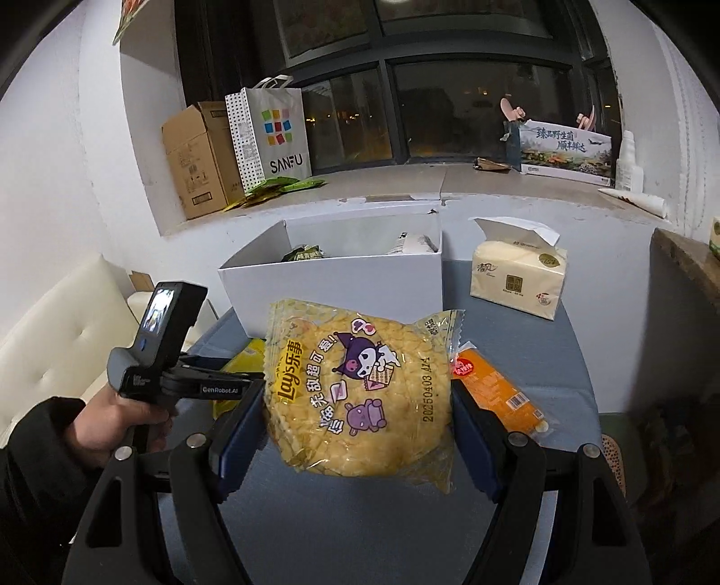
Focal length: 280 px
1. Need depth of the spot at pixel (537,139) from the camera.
509 mm
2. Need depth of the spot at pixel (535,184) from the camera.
475 mm
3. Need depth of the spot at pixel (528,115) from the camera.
635 mm
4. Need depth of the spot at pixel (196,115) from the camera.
603 mm
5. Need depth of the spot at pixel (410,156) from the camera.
910 mm
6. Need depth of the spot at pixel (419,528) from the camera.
161 mm
